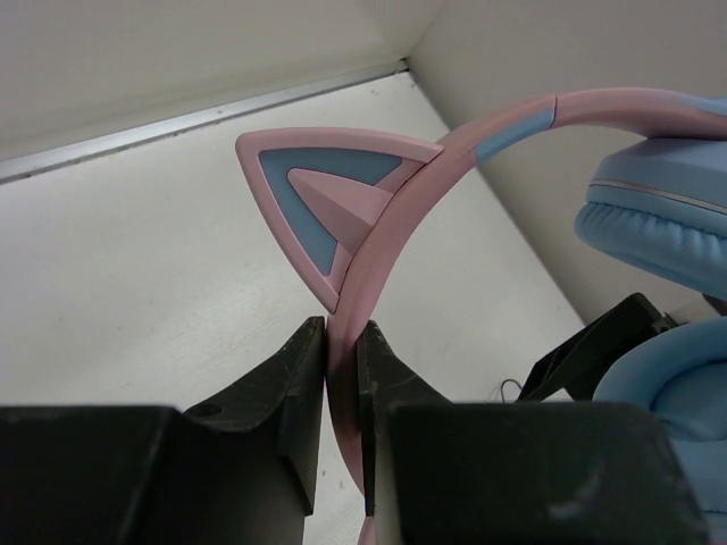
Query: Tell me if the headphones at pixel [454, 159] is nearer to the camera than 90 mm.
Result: No
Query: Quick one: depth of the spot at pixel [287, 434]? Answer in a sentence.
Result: The spot at pixel [287, 434] appears at a camera distance of 70 mm.
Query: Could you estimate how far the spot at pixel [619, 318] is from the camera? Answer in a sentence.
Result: Looking through the camera, the spot at pixel [619, 318] is about 296 mm away.
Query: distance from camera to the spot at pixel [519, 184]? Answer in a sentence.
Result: The distance from the camera to the spot at pixel [519, 184] is 888 mm.
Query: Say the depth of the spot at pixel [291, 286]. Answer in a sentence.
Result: The spot at pixel [291, 286] has a depth from the camera of 613 mm.
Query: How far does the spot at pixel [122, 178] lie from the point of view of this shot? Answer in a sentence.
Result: The distance from the camera to the spot at pixel [122, 178] is 561 mm.
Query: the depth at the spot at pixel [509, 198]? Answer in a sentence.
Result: The depth of the spot at pixel [509, 198] is 893 mm.
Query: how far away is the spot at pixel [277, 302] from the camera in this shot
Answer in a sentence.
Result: Along the camera's viewing axis, the spot at pixel [277, 302] is 596 mm out.
